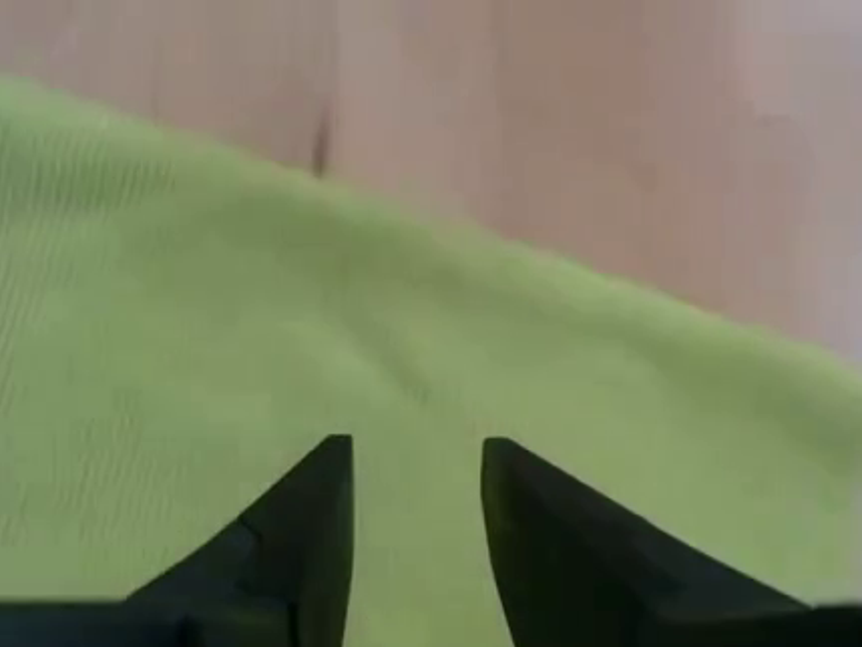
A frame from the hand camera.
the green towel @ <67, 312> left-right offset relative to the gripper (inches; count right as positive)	-3.1
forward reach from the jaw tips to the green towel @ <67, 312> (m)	0.045
